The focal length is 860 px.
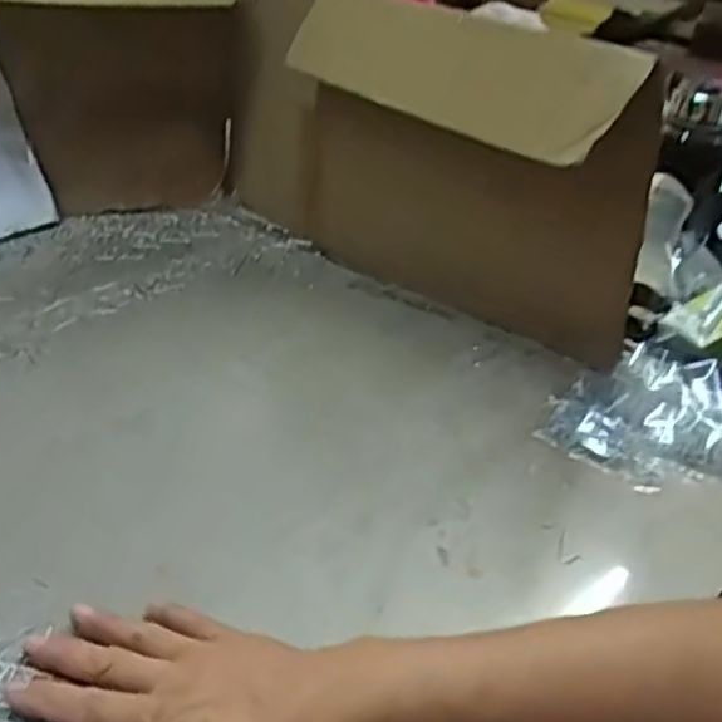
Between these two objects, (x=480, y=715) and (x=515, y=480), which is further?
(x=515, y=480)

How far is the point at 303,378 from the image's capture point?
690mm

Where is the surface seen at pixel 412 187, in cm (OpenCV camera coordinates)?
(4.5, -15.2, 75.4)

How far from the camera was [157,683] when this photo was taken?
0.400 metres

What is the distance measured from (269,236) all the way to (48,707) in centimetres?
62.3

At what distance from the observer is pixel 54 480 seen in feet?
1.781

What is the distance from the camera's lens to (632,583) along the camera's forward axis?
20.42 inches

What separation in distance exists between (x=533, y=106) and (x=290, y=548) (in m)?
0.389

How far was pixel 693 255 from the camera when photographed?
80.7cm

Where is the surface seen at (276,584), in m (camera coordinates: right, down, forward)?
(-0.049, 0.129, 0.499)

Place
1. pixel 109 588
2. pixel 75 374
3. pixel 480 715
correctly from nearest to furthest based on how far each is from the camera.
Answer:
pixel 480 715 → pixel 109 588 → pixel 75 374

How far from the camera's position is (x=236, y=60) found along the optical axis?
0.897 metres

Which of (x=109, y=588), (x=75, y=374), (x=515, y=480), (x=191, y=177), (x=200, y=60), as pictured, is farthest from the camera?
(x=191, y=177)

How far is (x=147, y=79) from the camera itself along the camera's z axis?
3.212 ft

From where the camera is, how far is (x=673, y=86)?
1058 millimetres

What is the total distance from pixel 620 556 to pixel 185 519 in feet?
0.876

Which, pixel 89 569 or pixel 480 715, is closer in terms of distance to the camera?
pixel 480 715

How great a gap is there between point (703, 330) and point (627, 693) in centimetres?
44.4

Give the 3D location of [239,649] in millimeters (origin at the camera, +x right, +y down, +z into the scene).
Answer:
(-59, 140, 421)

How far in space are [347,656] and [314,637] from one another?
0.270 ft

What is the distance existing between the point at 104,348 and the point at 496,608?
390 millimetres

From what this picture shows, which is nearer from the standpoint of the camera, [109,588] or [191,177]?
[109,588]

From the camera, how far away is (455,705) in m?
0.364
